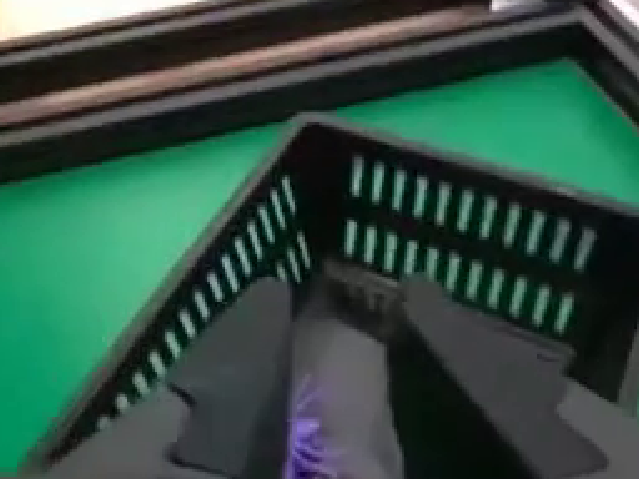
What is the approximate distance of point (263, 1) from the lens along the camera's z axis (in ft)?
1.197

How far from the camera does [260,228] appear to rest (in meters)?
0.239

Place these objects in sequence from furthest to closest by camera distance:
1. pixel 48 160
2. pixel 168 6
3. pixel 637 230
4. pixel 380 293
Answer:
pixel 168 6
pixel 48 160
pixel 380 293
pixel 637 230

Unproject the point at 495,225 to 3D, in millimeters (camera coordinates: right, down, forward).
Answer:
(51, -4, 245)

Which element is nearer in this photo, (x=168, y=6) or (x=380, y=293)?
(x=380, y=293)

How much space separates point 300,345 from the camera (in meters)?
0.255

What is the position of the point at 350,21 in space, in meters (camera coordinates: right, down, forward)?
(0.014, -0.100, 0.369)

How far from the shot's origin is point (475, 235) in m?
0.249

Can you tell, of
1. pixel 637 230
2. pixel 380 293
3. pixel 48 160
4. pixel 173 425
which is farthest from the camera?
pixel 48 160

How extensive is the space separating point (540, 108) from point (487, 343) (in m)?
0.263

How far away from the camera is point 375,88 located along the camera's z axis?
0.335m

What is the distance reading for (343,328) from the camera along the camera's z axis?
26.0cm

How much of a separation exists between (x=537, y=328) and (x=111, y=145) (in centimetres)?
17.4

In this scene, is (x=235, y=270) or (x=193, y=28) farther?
(x=193, y=28)

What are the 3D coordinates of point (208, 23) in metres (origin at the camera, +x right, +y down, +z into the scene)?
(-0.050, -0.096, 0.353)

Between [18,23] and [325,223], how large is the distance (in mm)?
213

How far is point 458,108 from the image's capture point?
0.333 metres

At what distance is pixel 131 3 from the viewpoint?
0.392m

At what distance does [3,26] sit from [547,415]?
373 millimetres

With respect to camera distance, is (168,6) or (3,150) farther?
(168,6)

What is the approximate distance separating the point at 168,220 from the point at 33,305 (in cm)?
5.7

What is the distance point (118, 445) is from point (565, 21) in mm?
320

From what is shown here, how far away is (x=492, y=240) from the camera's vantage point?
0.247 meters
